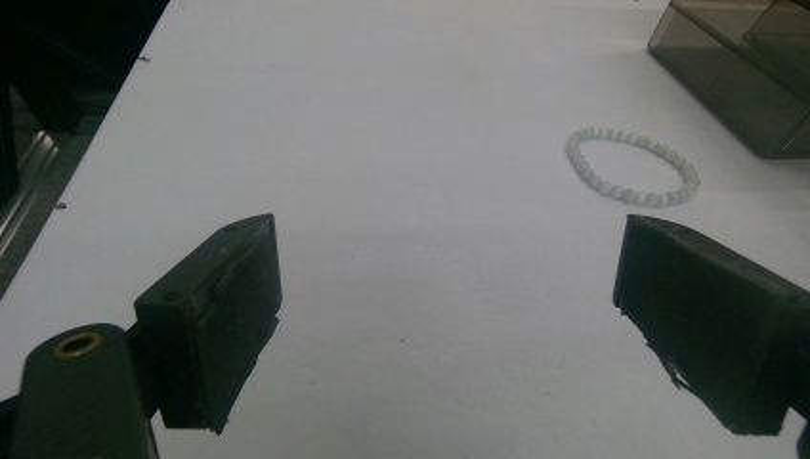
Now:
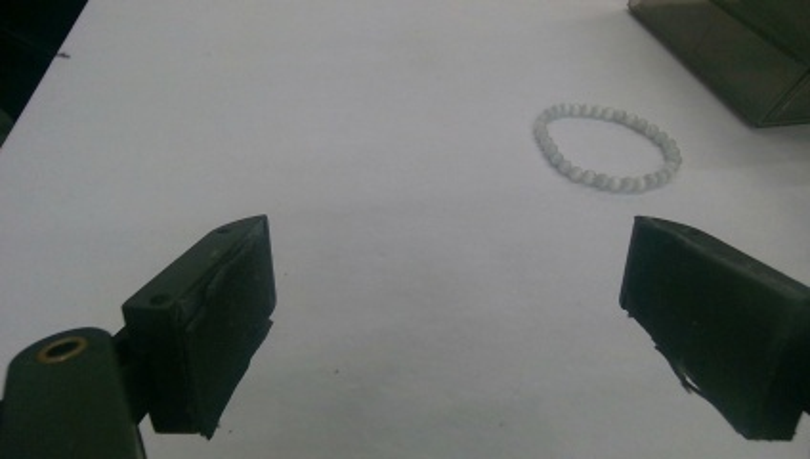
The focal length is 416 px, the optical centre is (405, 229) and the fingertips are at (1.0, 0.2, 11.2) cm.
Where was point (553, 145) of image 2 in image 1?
[584, 162]
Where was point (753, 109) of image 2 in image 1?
[762, 143]
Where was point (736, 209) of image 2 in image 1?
[748, 227]
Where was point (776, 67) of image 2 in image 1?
[782, 108]
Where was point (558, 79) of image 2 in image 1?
[587, 106]
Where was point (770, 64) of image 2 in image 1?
[778, 103]
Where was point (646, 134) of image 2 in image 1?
[667, 158]
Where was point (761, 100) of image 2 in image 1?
[769, 135]
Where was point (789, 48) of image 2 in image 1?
[795, 91]
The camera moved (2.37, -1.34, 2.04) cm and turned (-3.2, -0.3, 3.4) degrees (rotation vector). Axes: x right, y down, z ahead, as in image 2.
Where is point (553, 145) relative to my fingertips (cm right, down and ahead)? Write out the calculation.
Match in image 1: (584, 162)
Lens distortion: small
Without the rotation = (584, 162) rotated by (3.2, 0.3, -3.4) degrees = (584, 127)
Parallax in x = 584 - 553 = 31 px
Pixels from centre = 584 - 405 = 179 px
Depth = (focal length * move right - pixels from centre * move ahead) / parallax = (416 * 2.37 - 179 * 2.04) / 31 = (985.92 - 365.16) / 31 = 620.76 / 31 = 20.0 cm
Right of the camera = (x - centre x) * depth / focal length = (553 - 405) * 20.0 / 416 = 7.1 cm
Down from the camera = (y - centre y) * depth / focal length = (145 - 229) * 20.0 / 416 = -4.0 cm
Offset = (right, down, depth) - fingertips = (7.1, -4.0, 20.0) - (1.0, 0.2, 11.2) = (6.1, -4.2, 8.8) cm
Between the fingers? no
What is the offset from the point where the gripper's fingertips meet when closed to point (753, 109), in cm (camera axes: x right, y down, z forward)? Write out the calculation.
Match in image 1: (762, 143)
Lens distortion: small
Without the rotation = (762, 143) rotated by (3.2, 0.3, -3.4) degrees = (765, 96)
Parallax in y = 96 - 109 = -13 px
Pixels from centre = 96 - 229 = -133 px
Depth = (focal length * move down - pixels from centre * move ahead) / parallax = (416 * (-1.34) - (-133) * 2.04) / (-13) = (-557.44 - (-271.32)) / (-13) = -286.12 / (-13) = 22.0 cm
Right of the camera: about 18.6 cm
Down from the camera: about -6.4 cm
Offset = (right, down, depth) - fingertips = (18.6, -6.4, 22.0) - (1.0, 0.2, 11.2) = (17.6, -6.6, 10.8) cm
Between the fingers? no
